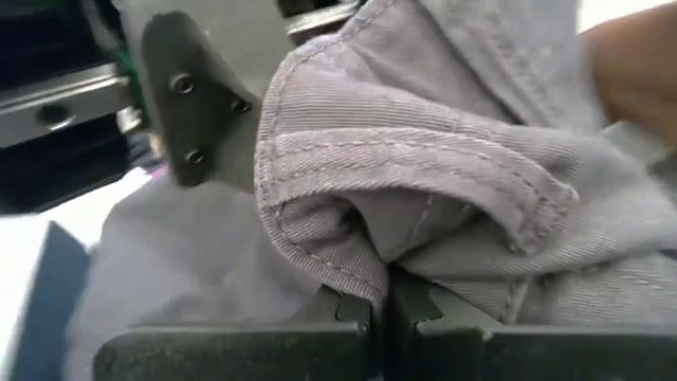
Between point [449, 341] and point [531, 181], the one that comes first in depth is point [449, 341].
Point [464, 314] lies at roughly 6.0 cm from the camera.
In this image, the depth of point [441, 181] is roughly 7.5 cm.
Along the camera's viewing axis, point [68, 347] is 26.2 cm out.
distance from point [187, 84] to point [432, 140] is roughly 5.9 cm
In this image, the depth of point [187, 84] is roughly 8.1 cm.
